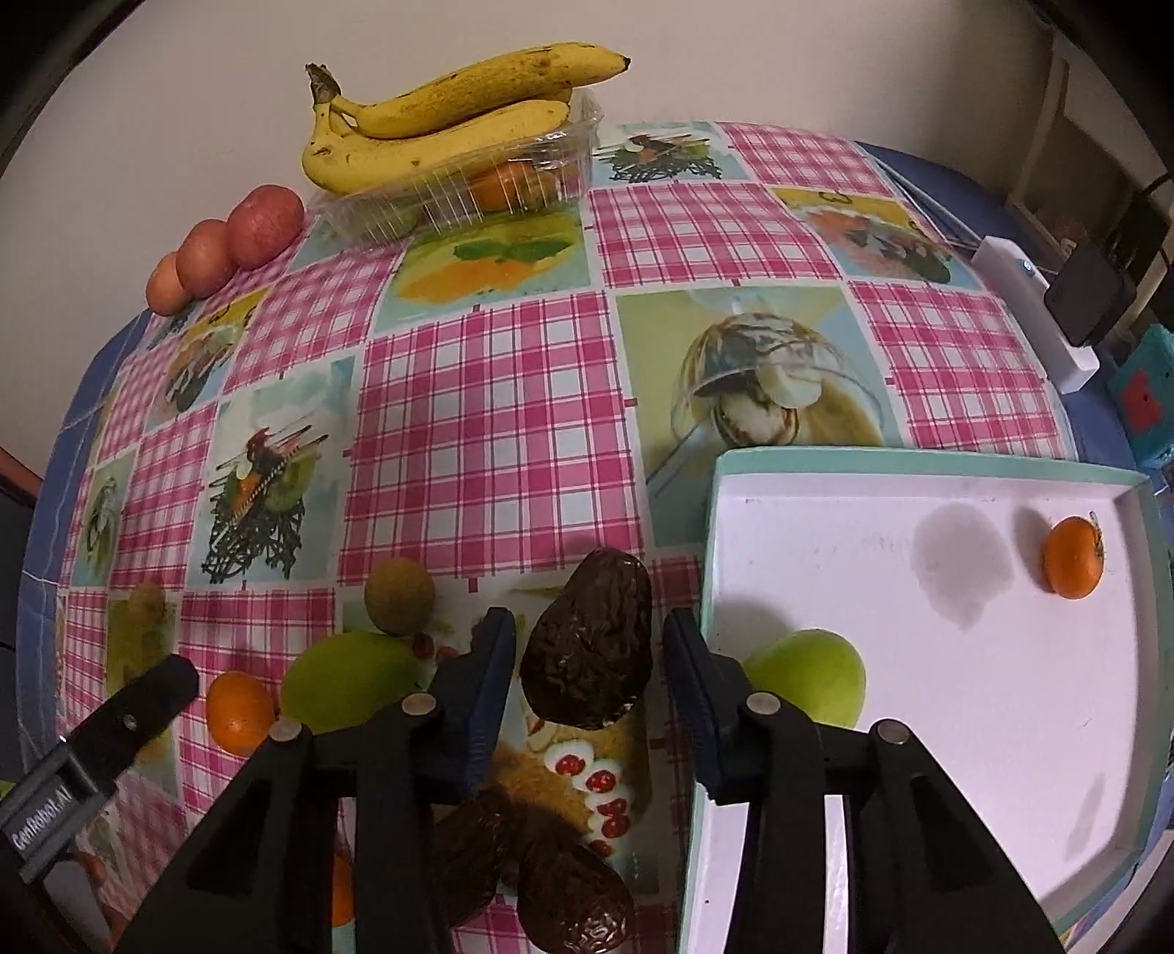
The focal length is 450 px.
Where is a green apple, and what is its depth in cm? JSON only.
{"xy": [813, 671], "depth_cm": 9.5}
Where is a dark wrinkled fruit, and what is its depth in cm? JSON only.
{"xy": [585, 671], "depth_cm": 11.1}
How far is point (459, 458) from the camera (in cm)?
17.0
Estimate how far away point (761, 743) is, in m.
0.068
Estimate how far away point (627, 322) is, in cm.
17.9
